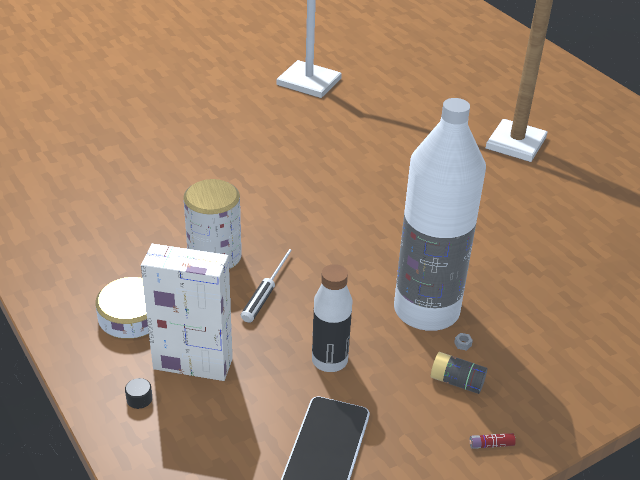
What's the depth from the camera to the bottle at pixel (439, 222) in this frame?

About 1.099 m.

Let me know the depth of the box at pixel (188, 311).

About 1.069 m.

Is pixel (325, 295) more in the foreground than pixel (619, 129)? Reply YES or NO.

YES.

